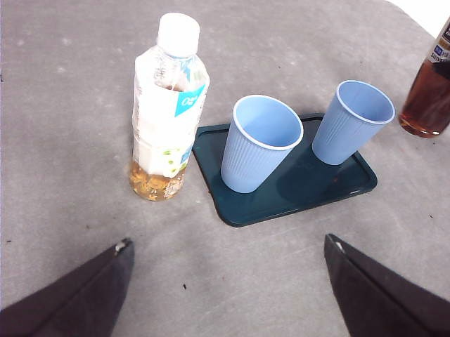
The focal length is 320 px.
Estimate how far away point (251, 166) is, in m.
0.361
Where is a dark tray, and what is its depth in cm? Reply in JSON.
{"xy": [304, 182], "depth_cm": 45.5}
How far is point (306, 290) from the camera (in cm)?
36.7
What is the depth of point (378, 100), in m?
0.449
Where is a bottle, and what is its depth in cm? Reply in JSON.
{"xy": [171, 75], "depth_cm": 25.2}
